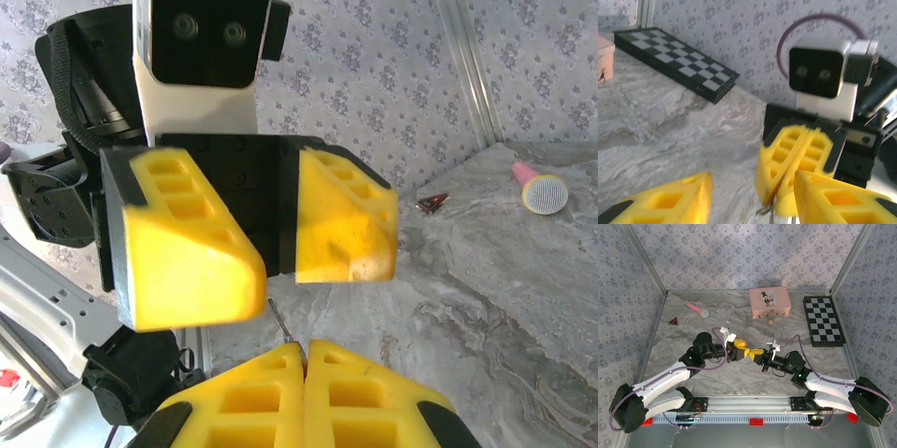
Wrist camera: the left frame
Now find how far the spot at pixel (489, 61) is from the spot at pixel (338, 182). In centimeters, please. 77.0 cm.
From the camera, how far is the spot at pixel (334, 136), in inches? 28.3 in.
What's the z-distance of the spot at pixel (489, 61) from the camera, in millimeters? 718 mm.
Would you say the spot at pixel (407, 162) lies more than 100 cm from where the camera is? Nope.
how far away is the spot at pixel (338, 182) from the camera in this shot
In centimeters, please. 11.4 cm.
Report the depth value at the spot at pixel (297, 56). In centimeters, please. 66.5 cm.
